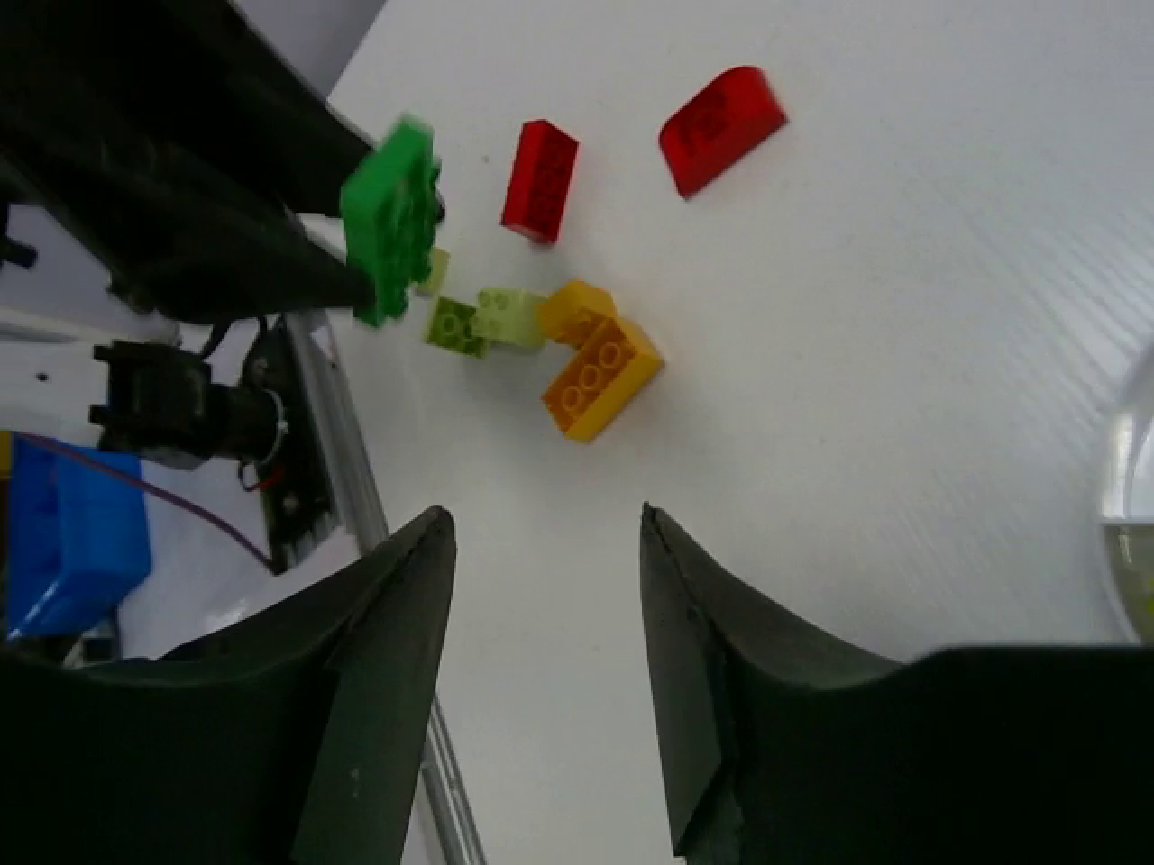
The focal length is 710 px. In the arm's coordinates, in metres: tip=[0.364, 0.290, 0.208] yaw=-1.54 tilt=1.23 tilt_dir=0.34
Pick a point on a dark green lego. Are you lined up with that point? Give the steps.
Dark green lego: pixel (390, 206)
Where the gripper would land, going straight down: (860, 562)
Offset right in the picture ≈ -0.045 m
Offset up in the picture ≈ 0.084 m
Picture right, in the arm's axes = (cos(yaw), sin(yaw)) = (cos(-1.54), sin(-1.54)) = (0.031, -1.000)
Picture up, in the arm's axes = (-sin(yaw), cos(yaw)) = (1.000, 0.031)
Move = offset right × picture right + offset up × picture up = -0.045 × (0.031, -1.000) + 0.084 × (1.000, 0.031) = (0.083, 0.048) m
Target = tip + move = (0.364, 0.290) + (0.083, 0.048) = (0.447, 0.338) m
Distance to move = √(0.083² + 0.048²) = 0.096 m
Lined up (within 0.02 m)? 0.096 ≥ 0.02, so no
